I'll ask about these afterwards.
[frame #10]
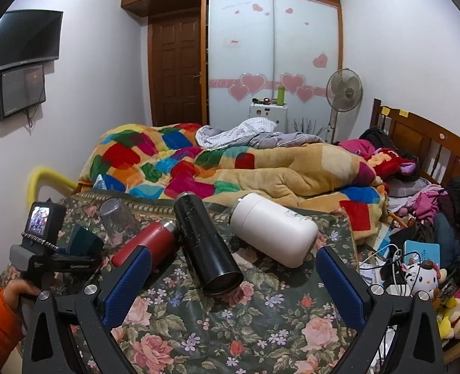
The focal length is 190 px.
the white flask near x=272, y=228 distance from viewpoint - 272 mm
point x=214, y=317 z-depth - 221 mm
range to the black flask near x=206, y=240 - 269 mm
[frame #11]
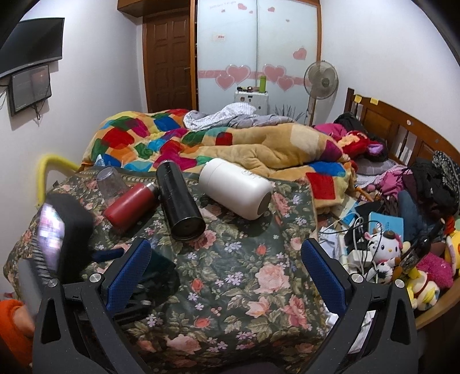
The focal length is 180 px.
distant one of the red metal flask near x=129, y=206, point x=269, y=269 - The red metal flask near x=129, y=206
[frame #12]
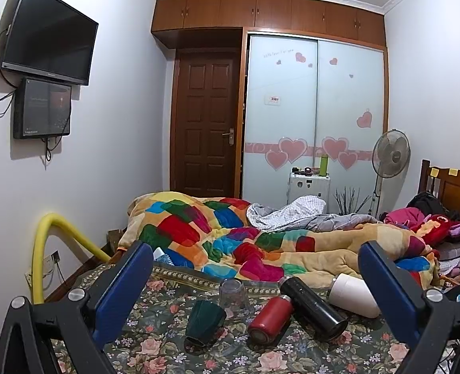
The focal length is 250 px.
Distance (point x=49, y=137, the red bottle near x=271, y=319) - 1343 mm
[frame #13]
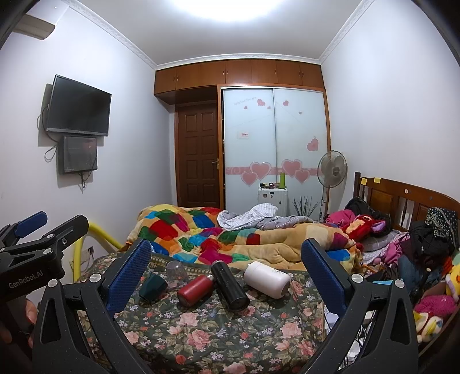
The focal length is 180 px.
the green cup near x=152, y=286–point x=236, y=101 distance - 2327 mm
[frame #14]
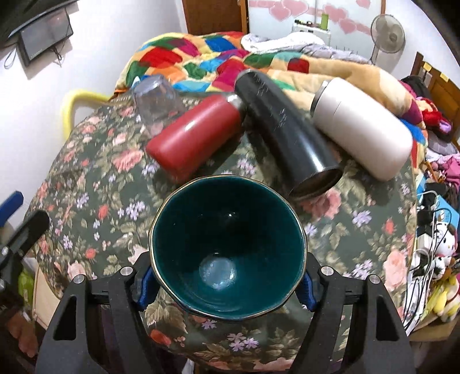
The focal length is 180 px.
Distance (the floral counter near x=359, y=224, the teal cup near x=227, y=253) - 150 mm
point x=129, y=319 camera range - 44 mm
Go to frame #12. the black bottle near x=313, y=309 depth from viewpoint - 447 mm
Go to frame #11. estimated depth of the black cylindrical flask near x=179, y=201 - 295 mm
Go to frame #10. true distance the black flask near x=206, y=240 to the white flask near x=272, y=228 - 97 mm
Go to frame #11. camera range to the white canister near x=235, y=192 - 303 mm
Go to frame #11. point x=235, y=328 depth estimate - 187 mm
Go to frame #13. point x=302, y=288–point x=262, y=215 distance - 678 mm
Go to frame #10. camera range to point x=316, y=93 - 1817 mm
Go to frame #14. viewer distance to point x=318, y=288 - 63 mm
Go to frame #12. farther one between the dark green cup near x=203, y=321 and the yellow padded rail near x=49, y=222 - The yellow padded rail
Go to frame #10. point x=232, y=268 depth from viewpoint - 233 mm
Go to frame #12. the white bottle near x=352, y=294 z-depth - 460 mm
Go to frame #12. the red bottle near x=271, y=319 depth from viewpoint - 428 mm
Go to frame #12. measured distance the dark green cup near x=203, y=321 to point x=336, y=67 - 2419 mm
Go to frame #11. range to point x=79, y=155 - 1235 mm
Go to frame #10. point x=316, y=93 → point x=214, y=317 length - 2232 mm
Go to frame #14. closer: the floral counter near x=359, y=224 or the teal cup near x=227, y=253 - The teal cup
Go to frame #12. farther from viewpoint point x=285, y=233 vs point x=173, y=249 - Point x=285, y=233
